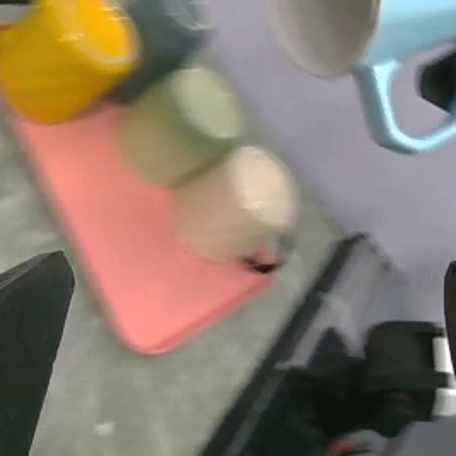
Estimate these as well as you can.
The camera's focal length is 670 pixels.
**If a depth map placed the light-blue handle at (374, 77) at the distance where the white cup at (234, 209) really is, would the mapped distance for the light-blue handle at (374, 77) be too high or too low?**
Too high.

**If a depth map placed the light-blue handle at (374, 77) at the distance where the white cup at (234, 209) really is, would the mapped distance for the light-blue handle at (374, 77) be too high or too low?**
Too high.

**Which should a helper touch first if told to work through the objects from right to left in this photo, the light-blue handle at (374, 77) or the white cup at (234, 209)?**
The light-blue handle.

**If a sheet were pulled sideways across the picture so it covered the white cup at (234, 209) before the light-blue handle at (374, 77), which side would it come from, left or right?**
Left.

